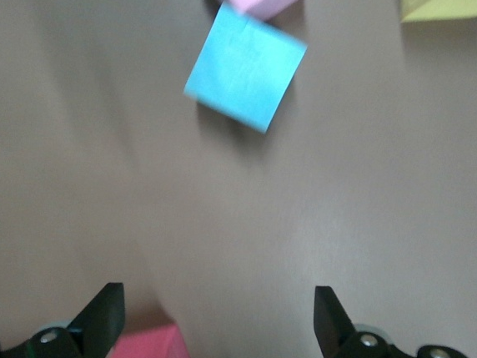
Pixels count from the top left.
Looking from the bottom of the picture upward, is the light blue block at (246, 66) seen later than the pink block at (155, 352)?
A. no B. yes
B.
Nudge the light blue block at (246, 66) a little rightward in the picture: are the pink block at (155, 352) and the light blue block at (246, 66) then further apart or closer together?
A. further apart B. closer together
A.
If I stand where the camera is, which way do I move my hand to go from the pink block at (155, 352) to the light blue block at (246, 66), left or right?
A. right B. left
A.
